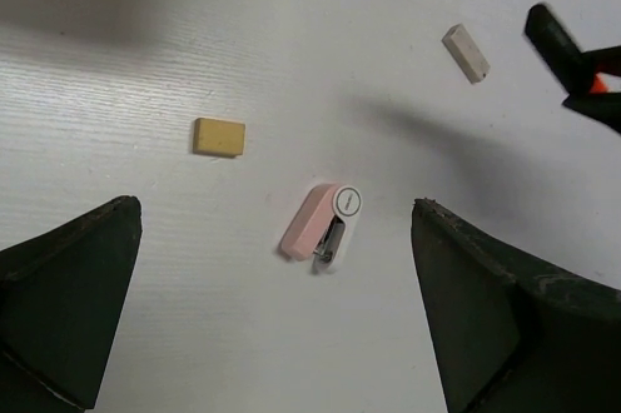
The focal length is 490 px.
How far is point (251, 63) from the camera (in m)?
0.357
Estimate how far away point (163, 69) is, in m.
0.327
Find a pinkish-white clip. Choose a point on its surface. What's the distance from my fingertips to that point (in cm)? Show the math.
Where the fingertips would meet: at (273, 209), depth ≈ 14.9 cm
Pinkish-white clip: at (321, 229), depth ≈ 35.1 cm
Forward = object depth − fingertip depth = 35.1 − 14.9 = 20.2 cm
Right of the fingertips ≈ 2.7 cm
Down from the fingertips ≈ 3.7 cm
Straight-line distance = √(forward² + right² + down²) = √(20.2² + 2.7² + 3.7²) = 20.7 cm
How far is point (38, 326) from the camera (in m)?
0.091
